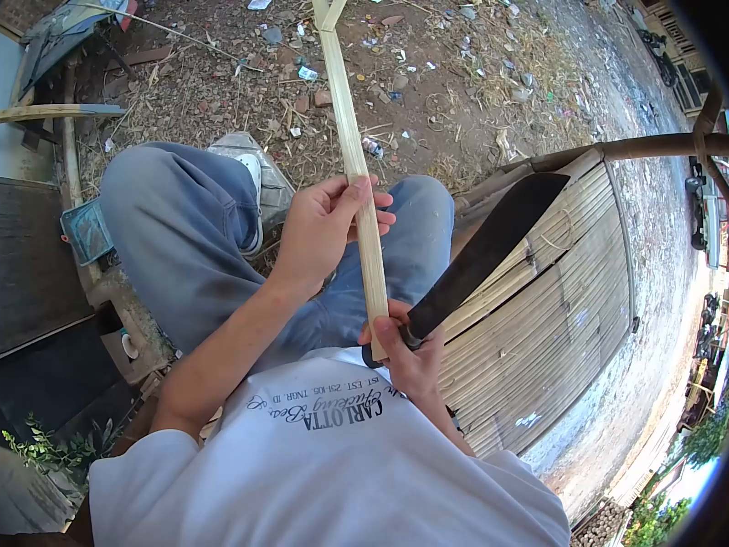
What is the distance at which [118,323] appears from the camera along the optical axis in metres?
0.923

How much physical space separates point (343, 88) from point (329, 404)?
0.358 metres

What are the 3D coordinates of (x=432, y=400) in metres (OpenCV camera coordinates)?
(0.082, 0.145, 0.294)

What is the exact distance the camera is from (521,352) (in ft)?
2.058

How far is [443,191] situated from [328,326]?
326mm

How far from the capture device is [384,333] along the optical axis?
26.2cm

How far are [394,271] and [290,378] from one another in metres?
0.220

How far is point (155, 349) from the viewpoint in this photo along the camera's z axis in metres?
0.928

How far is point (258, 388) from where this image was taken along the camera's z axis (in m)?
0.282

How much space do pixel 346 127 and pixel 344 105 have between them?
2.8 centimetres

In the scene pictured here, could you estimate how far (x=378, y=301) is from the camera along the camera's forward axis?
26.9cm

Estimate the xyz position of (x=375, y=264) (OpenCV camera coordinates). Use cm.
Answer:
(1.1, -0.9, 26.7)

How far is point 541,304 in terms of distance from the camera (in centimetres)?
62.4

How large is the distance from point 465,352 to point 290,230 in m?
0.505

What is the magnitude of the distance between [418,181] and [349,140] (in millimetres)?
261

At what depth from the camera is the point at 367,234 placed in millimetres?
265

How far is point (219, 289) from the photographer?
0.271 metres

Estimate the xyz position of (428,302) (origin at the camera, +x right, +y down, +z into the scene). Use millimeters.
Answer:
(57, 26, 247)
